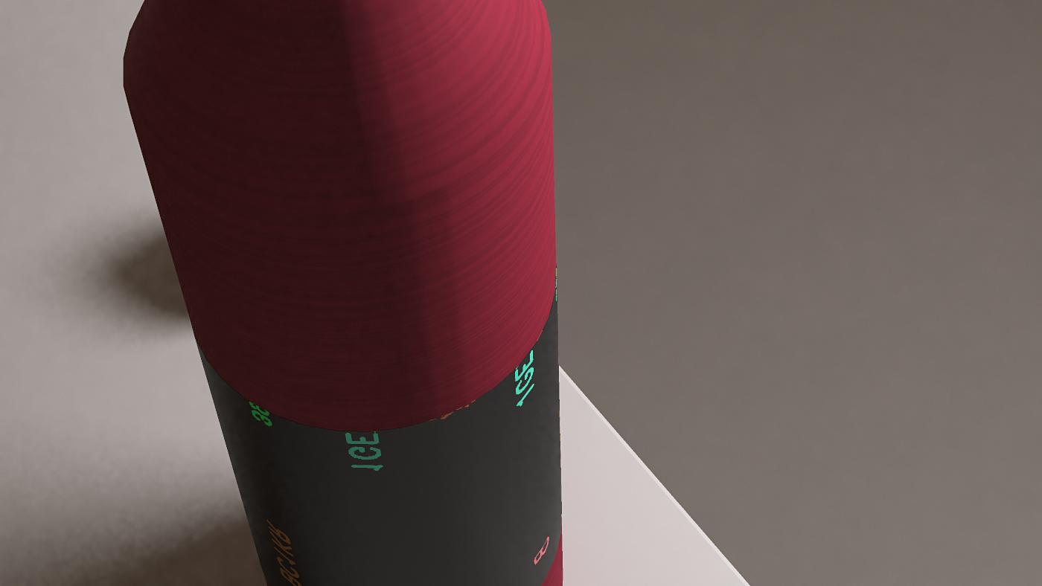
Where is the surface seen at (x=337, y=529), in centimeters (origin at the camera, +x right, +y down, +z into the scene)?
(-4.5, 5.8, 46.0)

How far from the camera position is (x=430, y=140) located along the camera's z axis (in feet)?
1.176

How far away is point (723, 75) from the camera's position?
5.287 feet

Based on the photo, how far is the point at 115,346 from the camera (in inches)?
24.74

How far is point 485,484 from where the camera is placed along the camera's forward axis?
457 mm

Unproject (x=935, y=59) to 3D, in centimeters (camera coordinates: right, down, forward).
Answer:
(35.6, -20.1, 161.6)

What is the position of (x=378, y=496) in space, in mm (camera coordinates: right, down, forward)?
(-34, 48, 444)

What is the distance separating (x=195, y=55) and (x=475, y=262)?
0.073 m

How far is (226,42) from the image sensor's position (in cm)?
35.0

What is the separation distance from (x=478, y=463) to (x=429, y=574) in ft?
0.150

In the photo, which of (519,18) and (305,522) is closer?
(519,18)

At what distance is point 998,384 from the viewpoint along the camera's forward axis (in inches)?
55.67

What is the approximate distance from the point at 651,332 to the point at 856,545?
0.768 feet

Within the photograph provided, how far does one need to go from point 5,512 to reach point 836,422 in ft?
2.950

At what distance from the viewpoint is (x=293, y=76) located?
34.8 cm

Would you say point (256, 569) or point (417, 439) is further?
point (256, 569)

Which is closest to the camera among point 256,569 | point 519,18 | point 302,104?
point 302,104

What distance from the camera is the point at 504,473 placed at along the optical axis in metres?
0.459

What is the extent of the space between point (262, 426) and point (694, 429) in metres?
0.985

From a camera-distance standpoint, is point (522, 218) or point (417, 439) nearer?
point (522, 218)

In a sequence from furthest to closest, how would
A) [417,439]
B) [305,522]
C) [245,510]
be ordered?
[245,510] > [305,522] > [417,439]

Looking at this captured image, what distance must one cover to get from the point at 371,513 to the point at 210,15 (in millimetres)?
147

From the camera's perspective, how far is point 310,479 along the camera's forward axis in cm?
44.3
